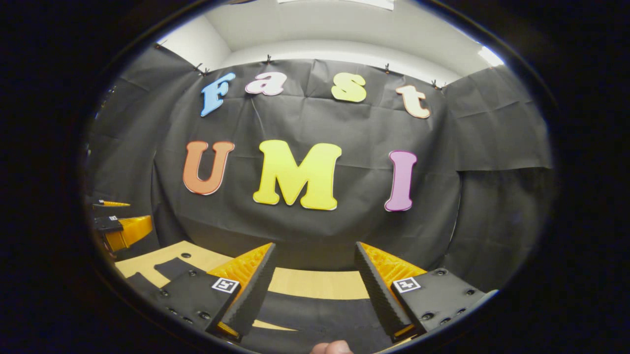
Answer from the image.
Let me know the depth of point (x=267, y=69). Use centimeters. Point (x=267, y=69) appears at a camera distance of 69.7cm.
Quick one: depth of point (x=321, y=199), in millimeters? Relative to the camera, point (x=321, y=199) sits at a depth of 632mm.
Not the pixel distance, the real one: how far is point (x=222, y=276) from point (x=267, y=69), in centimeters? distance from point (x=222, y=276) to point (x=267, y=69) is roughly 108.3cm
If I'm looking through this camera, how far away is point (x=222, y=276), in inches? In camera coordinates, point (x=222, y=276) has a depth of 2.7in.
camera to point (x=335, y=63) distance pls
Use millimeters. The camera sees point (x=335, y=63) at a depth of 752mm.
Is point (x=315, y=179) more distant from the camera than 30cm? yes
